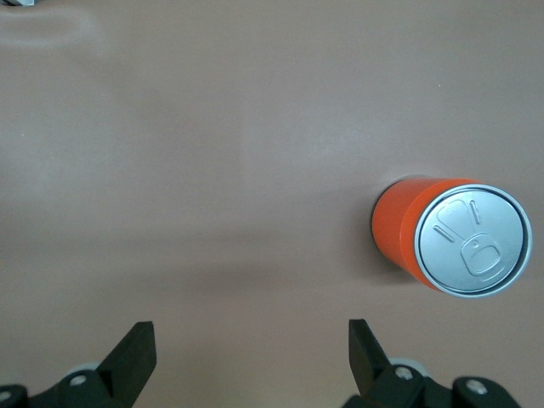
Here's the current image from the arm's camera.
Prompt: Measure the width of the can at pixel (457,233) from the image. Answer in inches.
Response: Maybe 6.5 in.

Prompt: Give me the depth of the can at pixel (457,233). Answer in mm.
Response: I'd estimate 462 mm.

